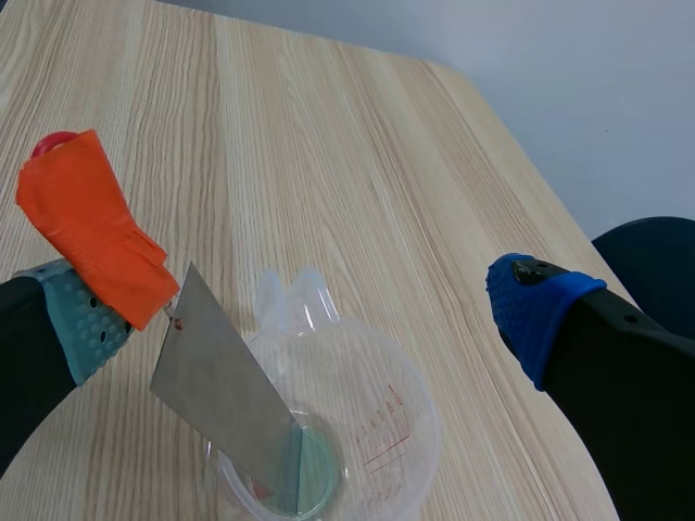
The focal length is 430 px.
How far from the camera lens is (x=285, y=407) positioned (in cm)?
21.5

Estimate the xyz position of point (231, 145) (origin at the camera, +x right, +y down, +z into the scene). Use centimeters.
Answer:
(-11.1, -10.2, 38.6)

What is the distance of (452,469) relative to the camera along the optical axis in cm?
25.6

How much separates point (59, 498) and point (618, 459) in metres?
0.226

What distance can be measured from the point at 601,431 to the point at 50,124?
1.349ft

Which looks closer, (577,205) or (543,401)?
(543,401)

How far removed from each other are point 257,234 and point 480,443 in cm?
21.5

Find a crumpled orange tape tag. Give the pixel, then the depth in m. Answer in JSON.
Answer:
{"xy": [92, 224], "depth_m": 0.090}

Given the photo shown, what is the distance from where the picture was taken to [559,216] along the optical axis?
1.601ft

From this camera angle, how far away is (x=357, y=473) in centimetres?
23.7

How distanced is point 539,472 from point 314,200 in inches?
10.43

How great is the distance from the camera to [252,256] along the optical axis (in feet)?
1.025

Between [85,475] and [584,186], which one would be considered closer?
[85,475]

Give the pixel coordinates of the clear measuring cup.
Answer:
(381, 413)

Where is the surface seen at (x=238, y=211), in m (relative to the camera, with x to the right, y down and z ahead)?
(-0.092, -0.037, 0.338)

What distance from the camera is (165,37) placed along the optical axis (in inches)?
18.63

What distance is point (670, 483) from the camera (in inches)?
2.54

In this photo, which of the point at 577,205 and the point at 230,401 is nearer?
the point at 230,401

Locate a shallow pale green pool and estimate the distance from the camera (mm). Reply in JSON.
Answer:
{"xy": [315, 468], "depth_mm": 231}

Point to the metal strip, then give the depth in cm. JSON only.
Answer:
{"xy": [223, 402], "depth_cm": 14.6}

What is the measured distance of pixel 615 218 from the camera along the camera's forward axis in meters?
0.732
